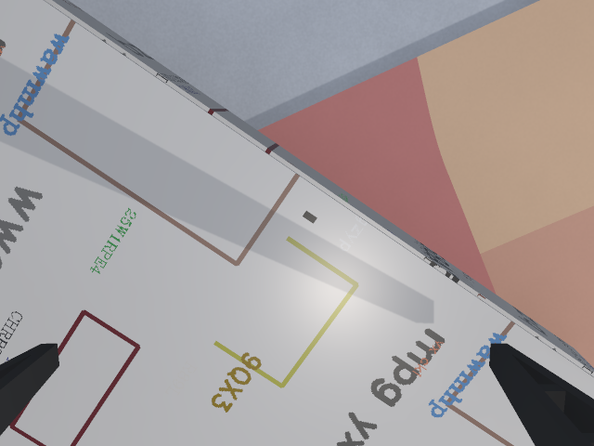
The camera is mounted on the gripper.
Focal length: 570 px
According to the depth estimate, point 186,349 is 145 mm from the camera.
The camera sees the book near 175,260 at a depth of 141 mm.
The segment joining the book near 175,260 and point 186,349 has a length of 23 mm.
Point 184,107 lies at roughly 133 mm from the camera.
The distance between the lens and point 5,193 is 140 mm.
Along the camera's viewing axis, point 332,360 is 143 mm out.
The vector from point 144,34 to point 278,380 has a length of 97 mm.
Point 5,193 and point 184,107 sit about 49 mm from each other.
